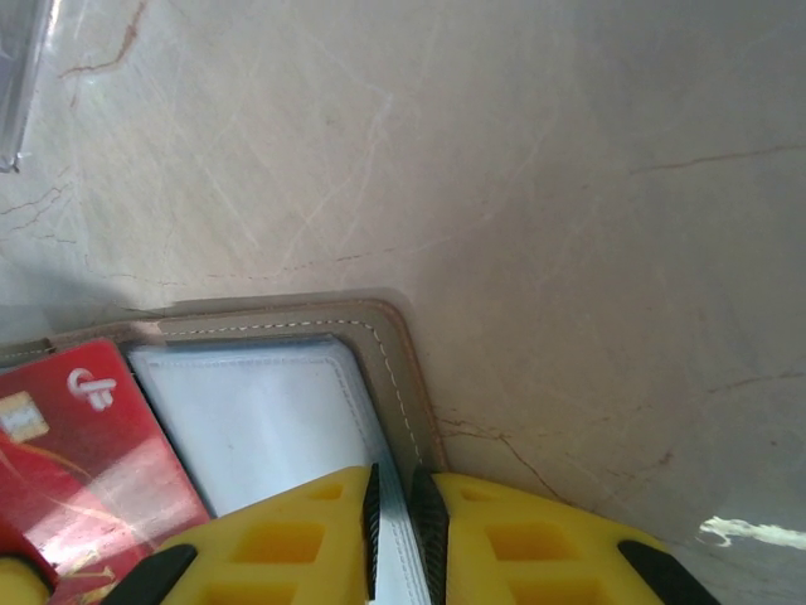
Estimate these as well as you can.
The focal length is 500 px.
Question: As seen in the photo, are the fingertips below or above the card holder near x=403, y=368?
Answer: below

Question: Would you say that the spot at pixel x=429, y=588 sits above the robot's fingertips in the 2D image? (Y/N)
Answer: N

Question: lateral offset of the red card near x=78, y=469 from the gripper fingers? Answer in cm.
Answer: left 7.6 centimetres

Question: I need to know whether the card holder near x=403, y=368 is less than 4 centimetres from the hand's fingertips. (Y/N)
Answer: Y

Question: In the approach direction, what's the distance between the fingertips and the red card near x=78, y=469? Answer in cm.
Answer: approx. 1.8 centimetres

